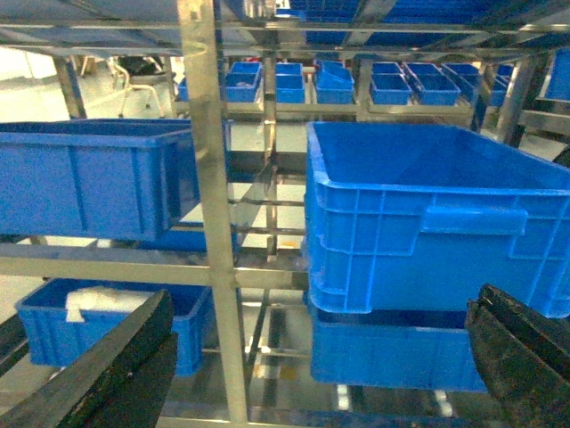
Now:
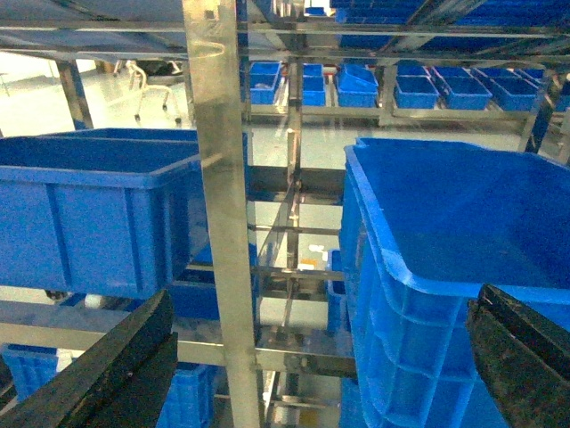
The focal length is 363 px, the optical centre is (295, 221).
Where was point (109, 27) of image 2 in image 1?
[110, 25]
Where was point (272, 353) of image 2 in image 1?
[247, 272]
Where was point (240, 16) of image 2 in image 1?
[215, 16]
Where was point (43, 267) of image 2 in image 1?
[63, 216]
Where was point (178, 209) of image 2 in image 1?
[171, 169]
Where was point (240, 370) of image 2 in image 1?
[222, 288]
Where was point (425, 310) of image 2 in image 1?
[338, 201]
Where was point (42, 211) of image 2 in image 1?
[64, 169]
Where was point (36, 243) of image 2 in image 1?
[58, 196]
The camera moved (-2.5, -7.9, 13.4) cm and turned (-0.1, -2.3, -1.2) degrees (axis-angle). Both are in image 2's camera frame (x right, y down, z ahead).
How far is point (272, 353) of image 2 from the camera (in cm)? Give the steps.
Match in image 1: (247, 272)
Lens distortion: small
Corrected for the turn = (247, 272) rotated by (0.1, 2.3, 1.2) degrees = (261, 270)
Parallax in y = 270 - 353 = -83 px
Pixels from centre = 270 - 221 = 49 px
Depth = (focal length * move down - pixels from centre * move ahead) / parallax = (363 * (-7.9) - 49 * 13.4) / (-83) = (-2867.7 - 656.6) / (-83) = -3524.3 / (-83) = 42.5 cm
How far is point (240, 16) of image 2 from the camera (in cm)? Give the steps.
Match in image 1: (215, 16)
Lens distortion: small
Corrected for the turn = (215, 16) rotated by (0.1, 2.3, 1.2) degrees = (234, 15)
Parallax in x = 234 - 240 = -6 px, too small to triangulate
Estimated depth ≈ 26.2 cm
